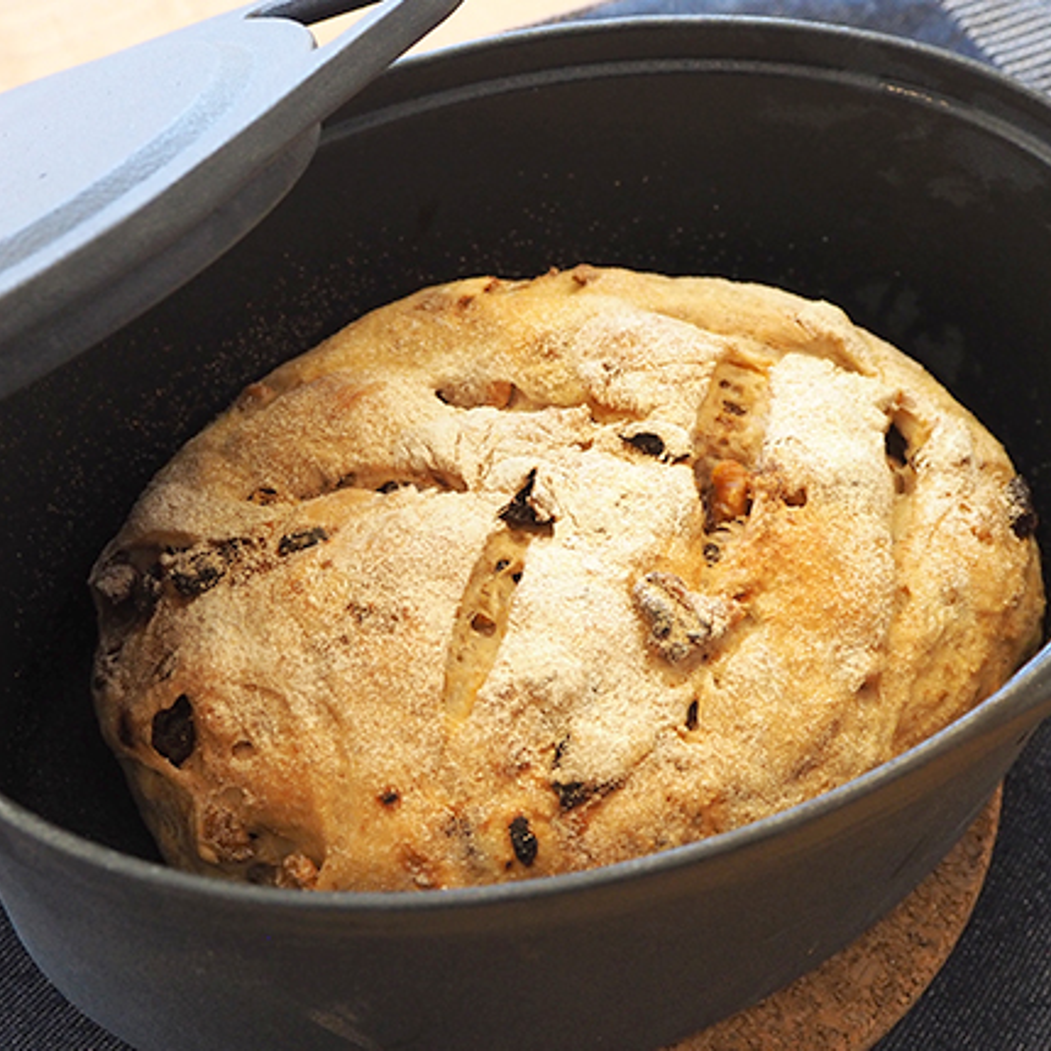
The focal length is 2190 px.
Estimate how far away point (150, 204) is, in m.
0.325
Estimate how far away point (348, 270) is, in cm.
48.9
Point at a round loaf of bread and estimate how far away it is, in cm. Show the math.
Location: (556, 582)
Endpoints: (94, 678), (1025, 487)
Span in pixels = √((1025 - 94)² + (678 - 487)²) = 950 px
Actual span ≈ 17.8 cm
Depth = focal length × actual span / span in pixels = 2190 × 17.8 / 950 = 41.0 cm
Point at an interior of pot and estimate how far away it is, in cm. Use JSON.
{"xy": [536, 201], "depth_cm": 49.6}
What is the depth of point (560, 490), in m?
0.417
